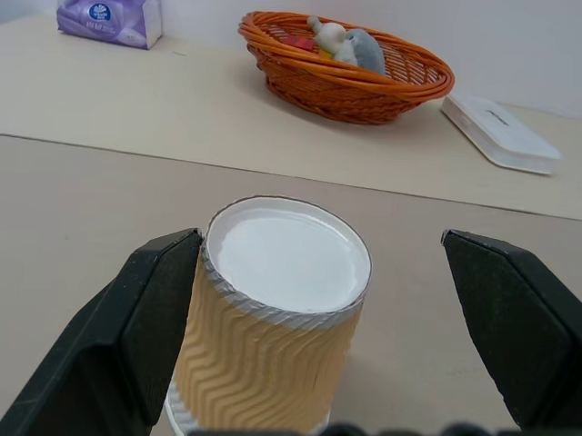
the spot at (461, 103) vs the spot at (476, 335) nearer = The spot at (476, 335).
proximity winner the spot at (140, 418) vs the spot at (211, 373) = The spot at (140, 418).
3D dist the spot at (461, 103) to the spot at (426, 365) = 45.4 cm.
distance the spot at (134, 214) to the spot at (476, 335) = 21.5 cm.
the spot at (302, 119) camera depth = 42.6 cm.
